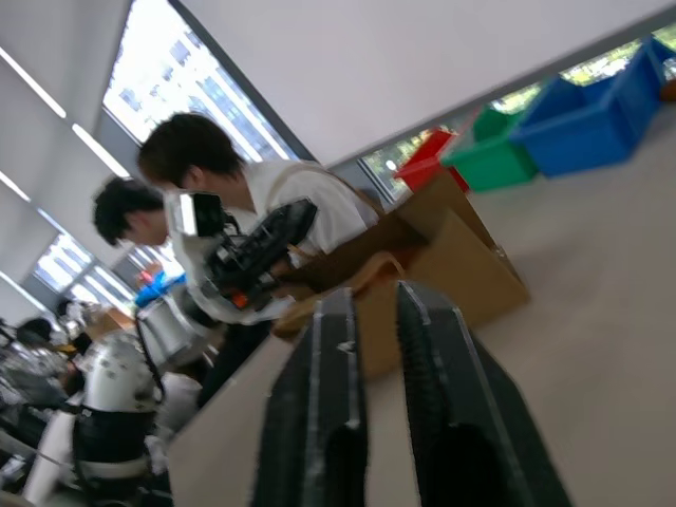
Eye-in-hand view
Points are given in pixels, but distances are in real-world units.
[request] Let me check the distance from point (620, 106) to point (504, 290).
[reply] 244mm
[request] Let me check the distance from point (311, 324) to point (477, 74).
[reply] 843mm
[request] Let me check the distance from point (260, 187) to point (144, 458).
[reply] 610mm
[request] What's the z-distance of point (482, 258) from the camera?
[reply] 353mm
